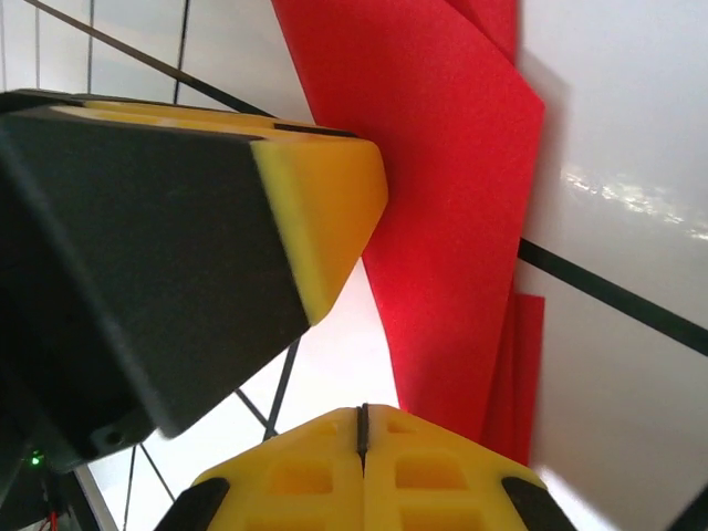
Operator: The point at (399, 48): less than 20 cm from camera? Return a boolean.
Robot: True
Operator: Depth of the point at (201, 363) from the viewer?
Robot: About 7.4 cm.
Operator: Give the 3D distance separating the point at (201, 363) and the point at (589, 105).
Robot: About 8.2 cm.
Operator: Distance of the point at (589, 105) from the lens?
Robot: About 7.8 cm.
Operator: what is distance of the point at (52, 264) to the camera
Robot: About 6.7 cm.
